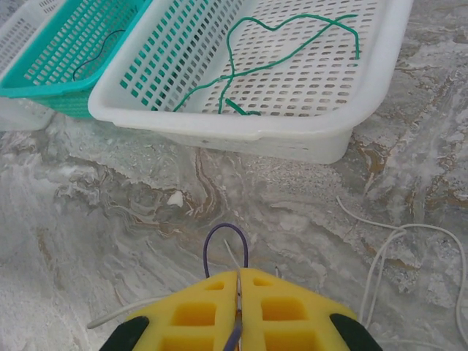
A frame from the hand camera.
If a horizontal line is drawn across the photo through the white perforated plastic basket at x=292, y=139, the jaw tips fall below it.
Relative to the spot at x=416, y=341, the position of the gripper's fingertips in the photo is higher.
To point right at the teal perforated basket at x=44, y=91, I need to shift 23 centimetres left and 2 centimetres up.
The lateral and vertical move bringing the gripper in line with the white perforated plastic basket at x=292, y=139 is 3 centimetres right and 2 centimetres up.
